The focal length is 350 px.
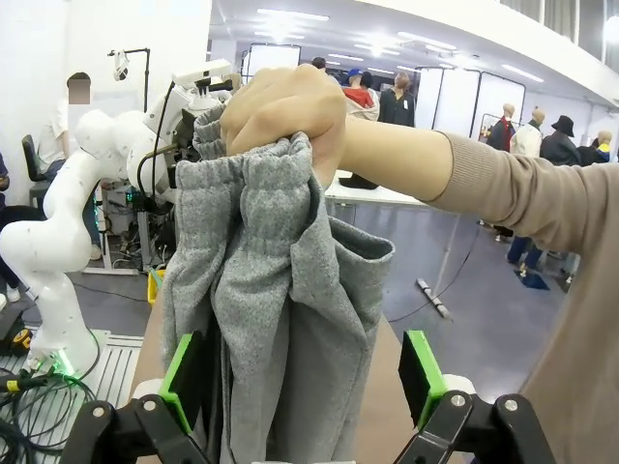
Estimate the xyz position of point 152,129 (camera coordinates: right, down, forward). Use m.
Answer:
(-0.216, -0.158, 0.432)

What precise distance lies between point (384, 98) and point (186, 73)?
4.21 metres

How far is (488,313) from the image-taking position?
2.36 metres

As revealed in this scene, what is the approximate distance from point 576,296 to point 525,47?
4797mm

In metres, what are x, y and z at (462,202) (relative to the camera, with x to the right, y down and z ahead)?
(0.170, -0.047, 0.365)

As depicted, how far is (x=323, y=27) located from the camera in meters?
4.97

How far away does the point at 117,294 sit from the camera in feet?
6.99

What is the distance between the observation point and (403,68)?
20.100ft

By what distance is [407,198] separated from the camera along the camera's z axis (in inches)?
75.40

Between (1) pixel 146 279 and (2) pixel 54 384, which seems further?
(1) pixel 146 279

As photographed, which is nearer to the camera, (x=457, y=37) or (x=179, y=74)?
(x=179, y=74)

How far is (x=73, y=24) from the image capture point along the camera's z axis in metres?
2.71

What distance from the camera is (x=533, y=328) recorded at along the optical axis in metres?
2.21

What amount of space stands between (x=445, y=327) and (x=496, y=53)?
428.7 cm

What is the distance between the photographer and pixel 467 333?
7.047ft

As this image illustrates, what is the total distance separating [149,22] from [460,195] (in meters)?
3.93

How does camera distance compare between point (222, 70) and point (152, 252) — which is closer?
point (222, 70)
